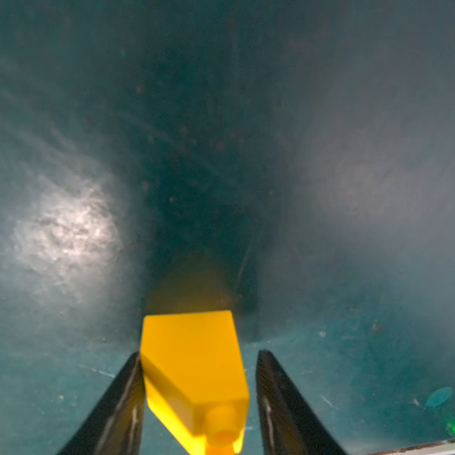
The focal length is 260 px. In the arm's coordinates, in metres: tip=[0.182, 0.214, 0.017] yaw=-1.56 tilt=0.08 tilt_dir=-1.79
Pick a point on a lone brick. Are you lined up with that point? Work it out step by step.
Lone brick: at (192, 375)
Where the gripper would land: (195, 344)
Error right in the picture ≈ -0.003 m
Error up in the picture ≈ 0.016 m, after correcting for the viewing angle (in raw pixels, the point is below the landing spot)
Picture right, in the arm's axes = (cos(yaw), sin(yaw)) = (cos(-1.56), sin(-1.56)) = (0.011, -1.000)
Picture up, in the arm's axes = (-sin(yaw), cos(yaw)) = (1.000, 0.011)
Move = error right * picture right + error up * picture up = -0.003 * (0.011, -1.000) + 0.016 * (1.000, 0.011) = (0.016, 0.003) m
Target = tip + move = (0.182, 0.214) + (0.016, 0.003) = (0.198, 0.217) m
Distance to move = sqrt(0.016^2 + 0.003^2) = 0.016 m
Lined up (within 0.02 m)? 0.016 < 0.02, so yes
